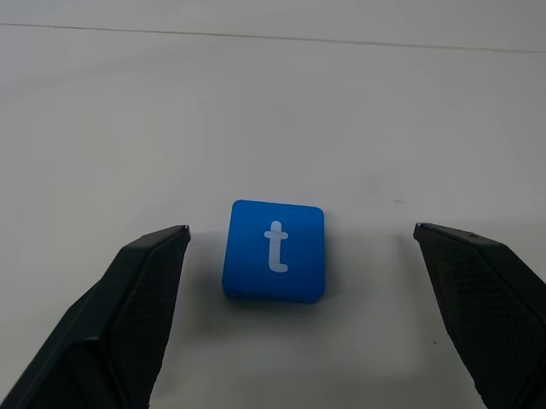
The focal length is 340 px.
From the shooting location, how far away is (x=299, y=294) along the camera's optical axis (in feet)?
0.330

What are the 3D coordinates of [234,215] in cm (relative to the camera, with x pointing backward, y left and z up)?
(-11.2, 1.2, -0.4)

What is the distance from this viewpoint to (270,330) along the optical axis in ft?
0.337

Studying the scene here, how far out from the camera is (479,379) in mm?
71

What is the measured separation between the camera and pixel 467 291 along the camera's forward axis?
7.6 centimetres

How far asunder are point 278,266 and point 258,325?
0.063 ft

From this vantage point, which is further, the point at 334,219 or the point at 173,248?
the point at 334,219

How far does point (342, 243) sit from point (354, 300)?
0.066 ft

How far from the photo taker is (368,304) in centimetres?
10.8

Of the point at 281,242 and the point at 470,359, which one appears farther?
the point at 281,242

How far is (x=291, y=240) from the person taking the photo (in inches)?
4.29

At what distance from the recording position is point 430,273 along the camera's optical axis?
9.6 cm

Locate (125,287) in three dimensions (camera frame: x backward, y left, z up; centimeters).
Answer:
(-6.4, 2.7, -1.6)

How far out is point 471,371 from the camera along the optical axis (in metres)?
0.073

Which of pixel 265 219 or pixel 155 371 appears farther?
pixel 265 219

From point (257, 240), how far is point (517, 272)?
6.7 cm

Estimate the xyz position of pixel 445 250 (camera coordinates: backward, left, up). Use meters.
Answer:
(-0.086, -0.045, -0.012)

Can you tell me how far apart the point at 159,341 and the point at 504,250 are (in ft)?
0.256

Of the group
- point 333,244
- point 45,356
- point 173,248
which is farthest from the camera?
point 333,244

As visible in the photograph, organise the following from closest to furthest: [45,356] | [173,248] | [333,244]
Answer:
[45,356]
[173,248]
[333,244]

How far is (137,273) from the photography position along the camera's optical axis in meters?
0.068

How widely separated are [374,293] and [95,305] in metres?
0.083

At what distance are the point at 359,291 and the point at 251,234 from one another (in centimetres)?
4.0
